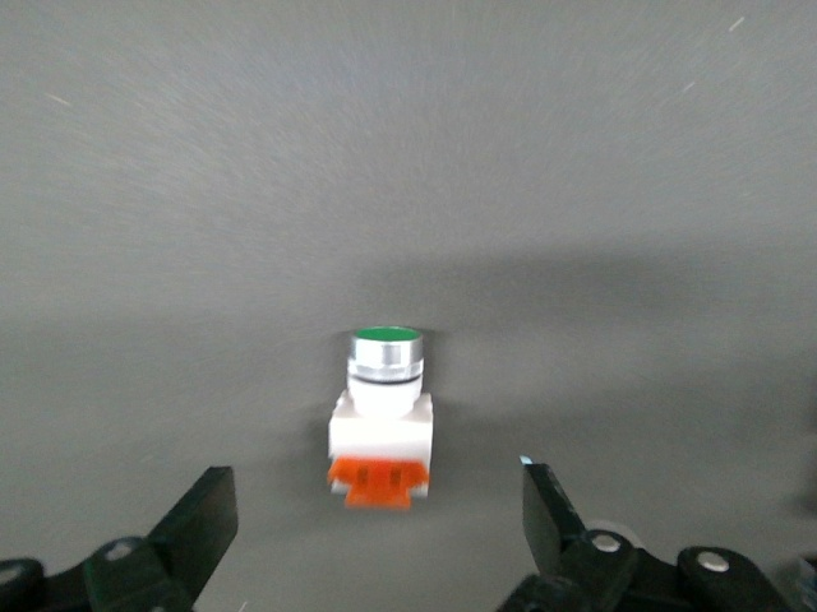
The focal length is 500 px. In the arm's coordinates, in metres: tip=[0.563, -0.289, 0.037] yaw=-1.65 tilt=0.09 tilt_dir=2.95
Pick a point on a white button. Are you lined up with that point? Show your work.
White button: pixel (381, 415)
Where the gripper would land: (385, 469)
Error right in the picture ≈ -0.001 m
Error up in the picture ≈ 0.020 m
Picture right, in the arm's axes = (cos(yaw), sin(yaw)) = (cos(-1.65), sin(-1.65)) = (-0.079, -0.997)
Picture up, in the arm's axes = (-sin(yaw), cos(yaw)) = (0.997, -0.079)
Move = error right × picture right + error up × picture up = -0.001 × (-0.079, -0.997) + 0.020 × (0.997, -0.079) = (0.020, -0.001) m
New position = tip + move = (0.563, -0.289) + (0.020, -0.001) = (0.583, -0.290) m
Distance to move = √(0.020² + (-0.001)²) = 0.02002 m
Lined up (within 0.02 m)? 0.02002 ≥ 0.02, so no
